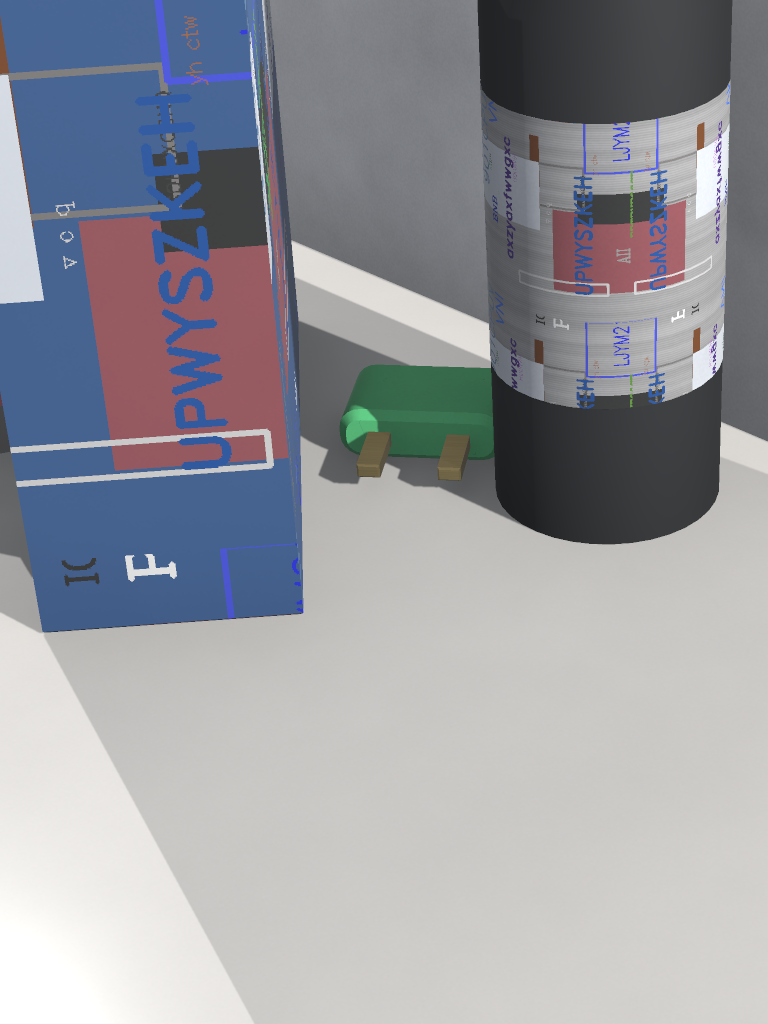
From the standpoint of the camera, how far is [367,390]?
0.598 meters

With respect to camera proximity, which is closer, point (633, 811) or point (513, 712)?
point (633, 811)

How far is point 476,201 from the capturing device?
25.29 inches

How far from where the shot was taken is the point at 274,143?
56.9 centimetres

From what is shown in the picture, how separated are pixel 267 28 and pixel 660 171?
136 millimetres

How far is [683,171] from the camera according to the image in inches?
19.76

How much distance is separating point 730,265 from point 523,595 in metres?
0.112

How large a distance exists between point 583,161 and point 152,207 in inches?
3.99

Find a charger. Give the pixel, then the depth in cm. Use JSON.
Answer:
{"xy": [419, 417], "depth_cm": 58.6}

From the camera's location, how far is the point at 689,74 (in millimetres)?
490

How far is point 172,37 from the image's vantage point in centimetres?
45.3

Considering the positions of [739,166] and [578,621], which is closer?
[578,621]

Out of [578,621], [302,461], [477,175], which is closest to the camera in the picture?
[578,621]

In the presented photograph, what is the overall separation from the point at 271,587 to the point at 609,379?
98mm

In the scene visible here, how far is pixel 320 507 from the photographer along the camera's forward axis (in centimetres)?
57.5

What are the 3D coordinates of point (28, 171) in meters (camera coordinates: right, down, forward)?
(-0.078, -0.074, 0.467)

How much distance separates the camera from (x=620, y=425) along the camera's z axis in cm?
53.3

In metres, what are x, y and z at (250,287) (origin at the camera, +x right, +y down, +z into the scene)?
(-0.030, -0.051, 0.484)
